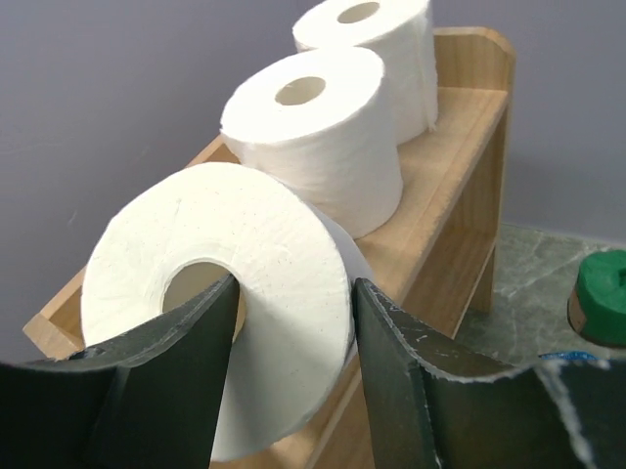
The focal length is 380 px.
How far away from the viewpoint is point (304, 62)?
26.9 centimetres

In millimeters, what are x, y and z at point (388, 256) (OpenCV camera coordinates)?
(54, 14, 271)

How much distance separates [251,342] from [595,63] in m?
0.579

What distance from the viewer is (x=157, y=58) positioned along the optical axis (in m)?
0.419

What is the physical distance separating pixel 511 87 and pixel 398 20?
0.144 metres

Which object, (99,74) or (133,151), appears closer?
(99,74)

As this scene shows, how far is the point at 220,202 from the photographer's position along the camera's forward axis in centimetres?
14.3

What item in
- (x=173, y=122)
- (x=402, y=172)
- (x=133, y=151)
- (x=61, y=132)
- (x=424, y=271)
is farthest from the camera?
(x=424, y=271)

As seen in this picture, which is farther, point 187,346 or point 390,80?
point 390,80

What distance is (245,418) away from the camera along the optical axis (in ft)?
0.473

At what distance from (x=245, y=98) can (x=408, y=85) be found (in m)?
0.129

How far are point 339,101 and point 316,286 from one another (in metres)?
0.133

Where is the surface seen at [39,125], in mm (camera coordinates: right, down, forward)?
(-249, -102, 346)

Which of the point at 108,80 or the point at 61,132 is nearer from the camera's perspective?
the point at 61,132

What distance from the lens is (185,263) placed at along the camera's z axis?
14.6cm

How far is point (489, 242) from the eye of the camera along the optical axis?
500 millimetres

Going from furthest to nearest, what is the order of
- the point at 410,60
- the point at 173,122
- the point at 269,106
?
the point at 173,122, the point at 410,60, the point at 269,106

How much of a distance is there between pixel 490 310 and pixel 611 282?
0.181m

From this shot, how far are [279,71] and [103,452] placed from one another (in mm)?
262

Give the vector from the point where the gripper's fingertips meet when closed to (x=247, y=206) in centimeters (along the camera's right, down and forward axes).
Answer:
(-1.7, -2.9, -0.9)

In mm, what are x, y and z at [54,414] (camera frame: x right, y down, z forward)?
(-32, 22, 46)

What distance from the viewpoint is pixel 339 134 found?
0.218 meters

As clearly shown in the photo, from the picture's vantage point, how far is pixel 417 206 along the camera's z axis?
292mm

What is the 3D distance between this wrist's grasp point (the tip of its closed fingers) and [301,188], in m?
0.106

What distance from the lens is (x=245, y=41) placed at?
512mm

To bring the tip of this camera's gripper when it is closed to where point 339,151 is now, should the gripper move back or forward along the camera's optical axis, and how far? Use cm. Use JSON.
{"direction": "forward", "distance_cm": 7.6}

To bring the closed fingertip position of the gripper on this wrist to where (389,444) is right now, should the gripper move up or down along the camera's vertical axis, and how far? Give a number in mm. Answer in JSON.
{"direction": "down", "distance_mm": 26}
